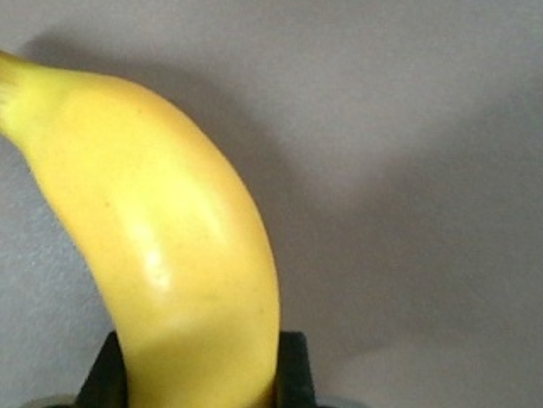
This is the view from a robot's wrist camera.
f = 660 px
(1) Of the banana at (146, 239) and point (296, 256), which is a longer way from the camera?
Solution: Point (296, 256) lies farther out.
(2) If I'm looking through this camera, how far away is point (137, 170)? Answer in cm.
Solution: It's roughly 13.9 centimeters from the lens.
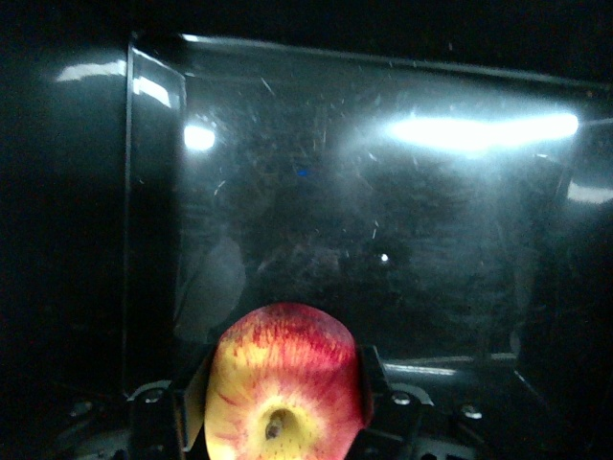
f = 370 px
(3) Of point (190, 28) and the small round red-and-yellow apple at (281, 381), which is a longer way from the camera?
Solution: Point (190, 28) lies farther out.
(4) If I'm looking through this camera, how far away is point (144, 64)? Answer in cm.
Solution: It's roughly 19.4 centimeters from the lens.
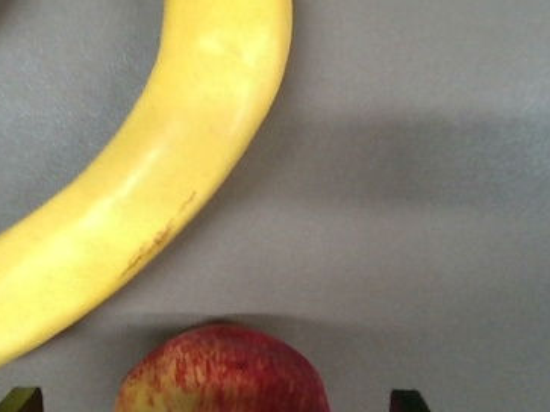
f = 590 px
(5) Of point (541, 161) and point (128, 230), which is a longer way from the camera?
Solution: Point (541, 161) lies farther out.
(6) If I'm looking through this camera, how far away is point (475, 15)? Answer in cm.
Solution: It's roughly 19.7 centimeters from the lens.
